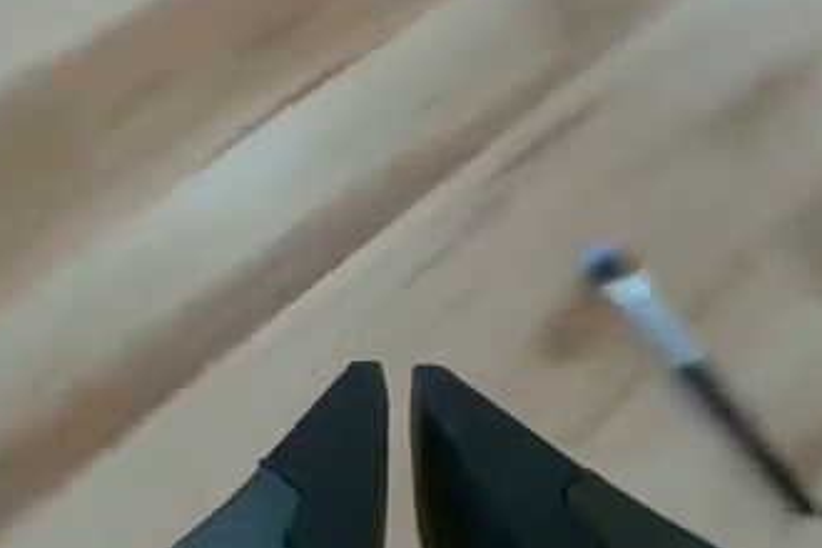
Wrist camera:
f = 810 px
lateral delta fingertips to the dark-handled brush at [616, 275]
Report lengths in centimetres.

8.2 right

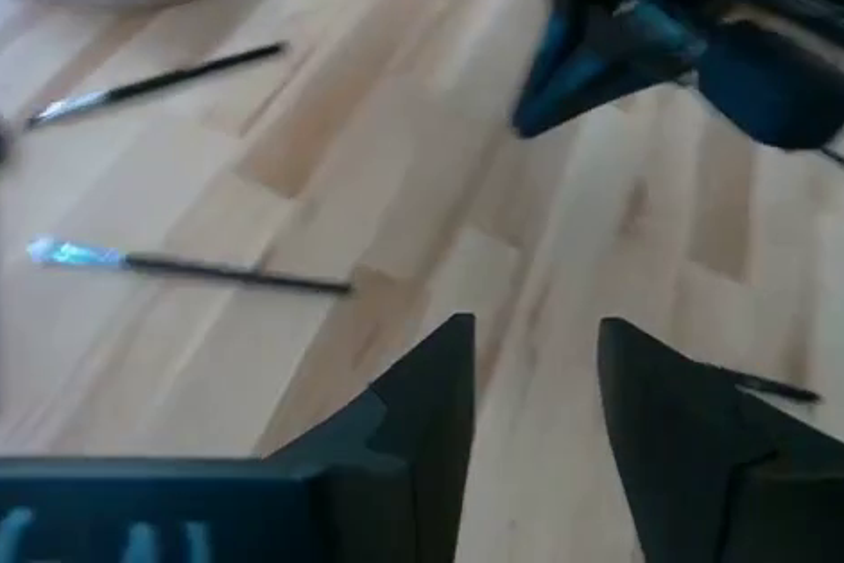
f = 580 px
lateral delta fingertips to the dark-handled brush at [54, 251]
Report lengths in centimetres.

21.5 left

